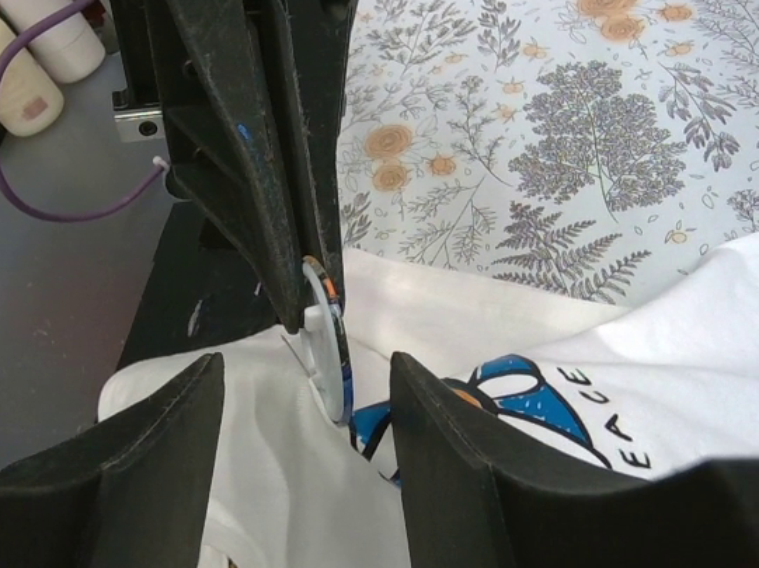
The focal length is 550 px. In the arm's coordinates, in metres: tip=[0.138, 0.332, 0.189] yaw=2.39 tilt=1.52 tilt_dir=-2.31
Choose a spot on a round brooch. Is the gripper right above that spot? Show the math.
Round brooch: pixel (326, 338)
Going straight down, the gripper lands at: (305, 365)
Error right in the image ~ 0.011 m
Error up in the image ~ -0.002 m
Image right, in the arm's axes = (cos(yaw), sin(yaw)) = (cos(2.39), sin(2.39)) = (-0.731, 0.683)
Image up, in the arm's axes = (-sin(yaw), cos(yaw)) = (-0.683, -0.731)
Move = error right * image right + error up * image up = 0.011 * (-0.731, 0.683) + (-0.002) * (-0.683, -0.731) = (-0.007, 0.009) m
Target = tip + move = (0.138, 0.332) + (-0.007, 0.009) = (0.131, 0.341) m
Length of the move = sqrt((-0.007)**2 + 0.009**2) = 0.011 m
Lined up (within 0.02 m)? 0.011 < 0.02, so yes
